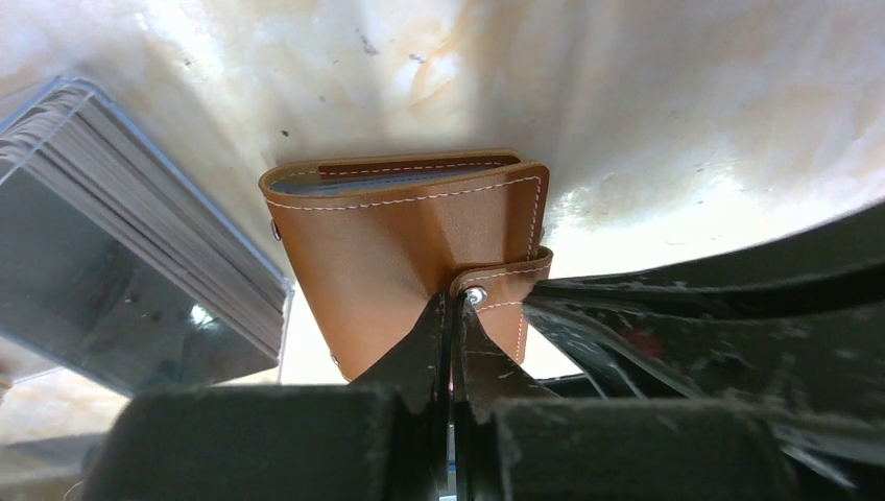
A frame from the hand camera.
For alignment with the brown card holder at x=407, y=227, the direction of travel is left.
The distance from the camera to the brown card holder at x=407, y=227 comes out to 13 cm.
